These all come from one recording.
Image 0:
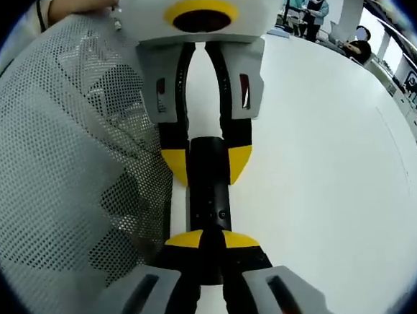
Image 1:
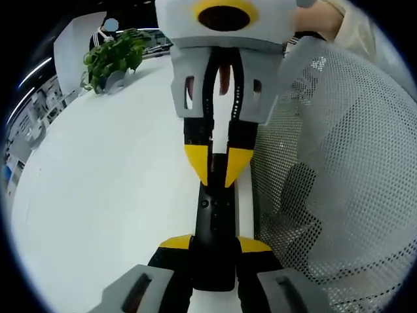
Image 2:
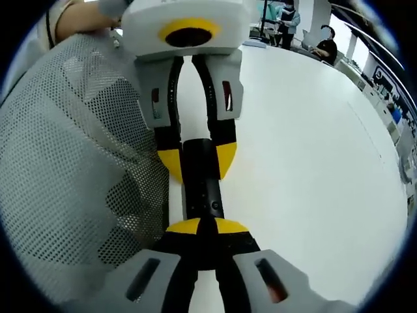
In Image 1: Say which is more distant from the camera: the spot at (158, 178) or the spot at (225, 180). spot at (158, 178)
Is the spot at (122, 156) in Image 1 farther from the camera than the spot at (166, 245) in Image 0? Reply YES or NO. YES
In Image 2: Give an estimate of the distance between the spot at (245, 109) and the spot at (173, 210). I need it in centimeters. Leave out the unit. 19.4
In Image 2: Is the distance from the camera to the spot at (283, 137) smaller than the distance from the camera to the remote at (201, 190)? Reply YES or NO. NO
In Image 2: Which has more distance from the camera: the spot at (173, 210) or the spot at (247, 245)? spot at (173, 210)
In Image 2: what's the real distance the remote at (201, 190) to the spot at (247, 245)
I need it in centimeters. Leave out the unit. 8.7
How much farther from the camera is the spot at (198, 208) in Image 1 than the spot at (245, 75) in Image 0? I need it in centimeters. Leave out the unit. 3.7
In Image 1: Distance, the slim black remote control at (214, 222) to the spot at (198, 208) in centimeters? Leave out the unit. 2.3
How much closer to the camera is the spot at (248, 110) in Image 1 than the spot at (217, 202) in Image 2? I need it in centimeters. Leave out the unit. 3.8
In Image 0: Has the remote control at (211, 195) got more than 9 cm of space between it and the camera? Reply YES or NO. YES
